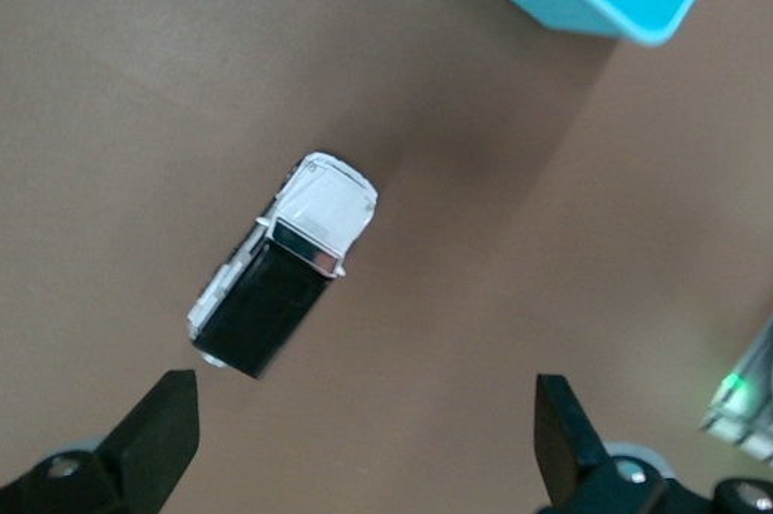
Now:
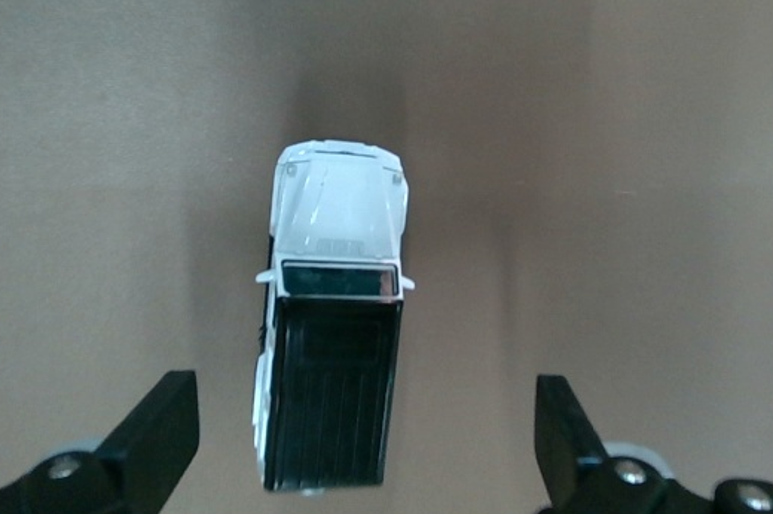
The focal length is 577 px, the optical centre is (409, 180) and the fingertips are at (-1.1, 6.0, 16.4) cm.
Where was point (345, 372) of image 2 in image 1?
[278, 301]
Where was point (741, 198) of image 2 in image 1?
[569, 339]
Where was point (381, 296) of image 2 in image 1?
[323, 269]
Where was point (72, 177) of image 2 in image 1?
[178, 96]
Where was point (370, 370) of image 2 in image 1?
[293, 308]
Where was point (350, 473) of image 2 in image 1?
[244, 362]
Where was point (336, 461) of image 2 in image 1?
[241, 350]
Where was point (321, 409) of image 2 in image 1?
[252, 314]
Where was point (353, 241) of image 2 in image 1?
[323, 229]
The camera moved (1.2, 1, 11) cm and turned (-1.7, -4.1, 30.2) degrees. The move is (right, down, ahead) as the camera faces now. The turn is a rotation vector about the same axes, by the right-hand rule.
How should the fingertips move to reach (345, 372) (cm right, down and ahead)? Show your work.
Same point in image 1: (278, 301)
Lens distortion: small
With the camera's turn undone = (278, 301) rotated by (1.7, 4.1, -30.2) degrees = (392, 321)
Parallax in y = 321 - 372 = -51 px
Pixels from centre = 321 - 180 = 141 px
Depth = (focal length × move down - pixels from centre × move ahead) / parallax = (577 × 1 - 141 × 11) / (-51) = (577 - 1551) / (-51) = -974 / (-51) = 19.1 cm
Right of the camera = (x - centre x) × depth / focal length = (345 - 409) × 19.1 / 577 = -2.1 cm
Down from the camera = (y - centre y) × depth / focal length = (372 - 180) × 19.1 / 577 = 6.4 cm
Offset = (right, down, depth) - fingertips = (-2.1, 6.4, 19.1) - (-1.1, 6.0, 16.4) = (-1.0, 0.4, 2.7) cm
Is that point where the fingertips would close? no
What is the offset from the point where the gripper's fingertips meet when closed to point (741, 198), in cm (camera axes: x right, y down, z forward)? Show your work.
Same point in image 1: (569, 339)
Lens distortion: small
With the camera's turn undone = (569, 339) rotated by (1.7, 4.1, -30.2) degrees = (667, 211)
Parallax in x = 667 - 741 = -74 px
Pixels from centre = 667 - 409 = 258 px
Depth = (focal length × move right - pixels from centre × move ahead) / parallax = (577 × 1.2 - 258 × 11) / (-74) = (692.4 - 2838) / (-74) = -2145.6 / (-74) = 29.0 cm
Right of the camera ≈ 16.8 cm
Down from the camera ≈ 0.9 cm
Offset = (right, down, depth) - fingertips = (16.8, 0.9, 29.0) - (-1.1, 6.0, 16.4) = (17.9, -5.1, 12.6) cm
Is that point where the fingertips would close? no
